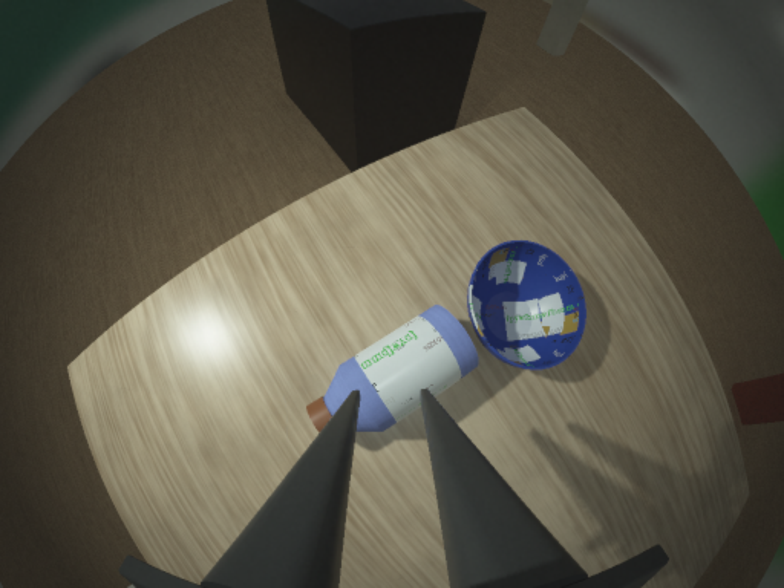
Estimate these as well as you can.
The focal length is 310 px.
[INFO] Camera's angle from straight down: 18°
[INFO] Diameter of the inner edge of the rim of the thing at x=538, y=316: 3.7 in
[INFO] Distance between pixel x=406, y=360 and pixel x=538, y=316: 5.2 in
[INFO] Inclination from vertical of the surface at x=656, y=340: 90°
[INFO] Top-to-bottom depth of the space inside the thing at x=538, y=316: 1.7 in
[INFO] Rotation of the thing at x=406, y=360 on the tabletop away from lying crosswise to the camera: 33°
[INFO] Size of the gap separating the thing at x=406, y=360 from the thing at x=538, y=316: 0.3 in
